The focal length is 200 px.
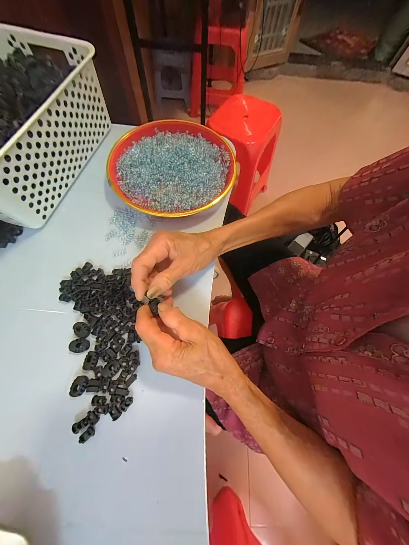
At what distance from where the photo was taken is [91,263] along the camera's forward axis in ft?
0.982

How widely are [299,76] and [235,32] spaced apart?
3.125 feet

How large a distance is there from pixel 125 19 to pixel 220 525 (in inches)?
90.23

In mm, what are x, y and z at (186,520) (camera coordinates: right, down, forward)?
(-35, 492, 391)

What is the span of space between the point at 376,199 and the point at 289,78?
2299 millimetres

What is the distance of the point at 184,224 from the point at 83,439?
0.304 m

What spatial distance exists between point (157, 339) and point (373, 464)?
215 millimetres

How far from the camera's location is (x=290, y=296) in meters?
0.387

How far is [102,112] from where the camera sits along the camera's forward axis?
37.0cm

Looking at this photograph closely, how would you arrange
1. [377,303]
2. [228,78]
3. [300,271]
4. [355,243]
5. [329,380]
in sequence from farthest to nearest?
[228,78] > [300,271] > [355,243] > [329,380] > [377,303]

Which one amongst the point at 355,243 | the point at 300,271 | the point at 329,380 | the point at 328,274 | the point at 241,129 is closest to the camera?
the point at 329,380

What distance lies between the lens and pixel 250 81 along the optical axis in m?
1.737

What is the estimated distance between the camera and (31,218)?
0.975ft

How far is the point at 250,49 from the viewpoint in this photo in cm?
140.1

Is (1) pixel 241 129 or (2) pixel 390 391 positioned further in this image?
(1) pixel 241 129

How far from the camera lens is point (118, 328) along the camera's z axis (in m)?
0.262

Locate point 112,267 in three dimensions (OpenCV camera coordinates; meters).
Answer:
(-0.139, -0.007, 0.297)

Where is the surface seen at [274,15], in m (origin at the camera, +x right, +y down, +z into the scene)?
(0.454, -1.664, 1.255)

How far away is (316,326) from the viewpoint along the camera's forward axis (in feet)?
0.794

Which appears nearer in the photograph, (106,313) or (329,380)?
(329,380)

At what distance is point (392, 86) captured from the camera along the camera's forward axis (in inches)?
67.91

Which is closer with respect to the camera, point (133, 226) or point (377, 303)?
point (377, 303)

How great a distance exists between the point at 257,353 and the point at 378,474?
0.695ft
